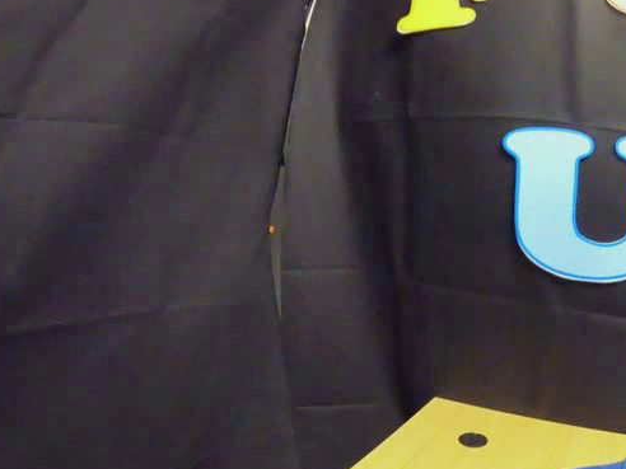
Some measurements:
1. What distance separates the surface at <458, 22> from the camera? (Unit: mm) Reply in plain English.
In camera coordinates, the surface at <458, 22> has a depth of 792mm.
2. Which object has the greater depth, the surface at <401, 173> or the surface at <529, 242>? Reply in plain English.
Comparing the surface at <401, 173> with the surface at <529, 242>, the object at greater depth is the surface at <401, 173>.
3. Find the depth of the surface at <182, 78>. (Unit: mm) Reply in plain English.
The distance from the camera to the surface at <182, 78> is 838mm.
